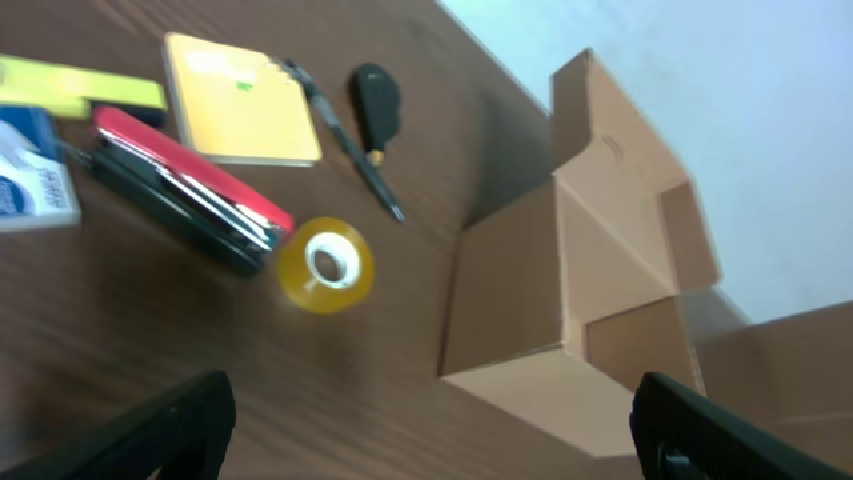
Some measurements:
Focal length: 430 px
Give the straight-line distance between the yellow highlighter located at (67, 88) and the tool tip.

0.222 m

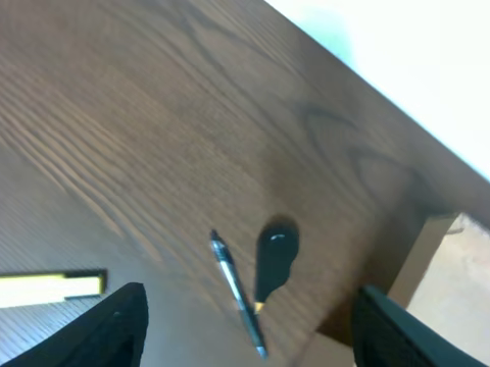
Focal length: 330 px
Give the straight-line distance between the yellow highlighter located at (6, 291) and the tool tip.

0.314 m

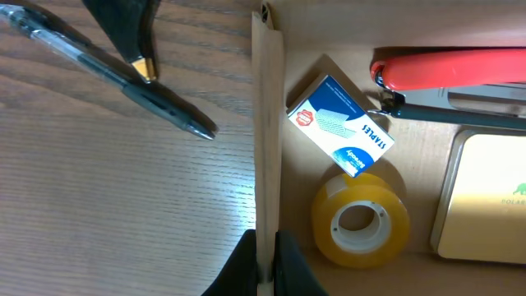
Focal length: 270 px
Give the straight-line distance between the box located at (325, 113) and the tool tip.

0.071 m

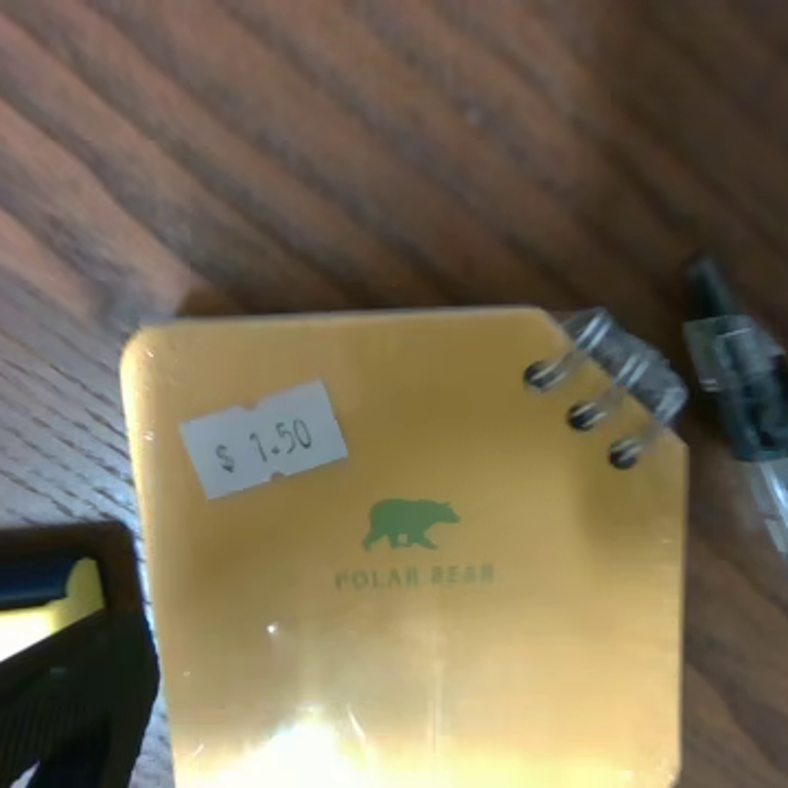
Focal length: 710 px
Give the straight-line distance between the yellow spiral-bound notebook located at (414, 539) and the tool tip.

0.018 m

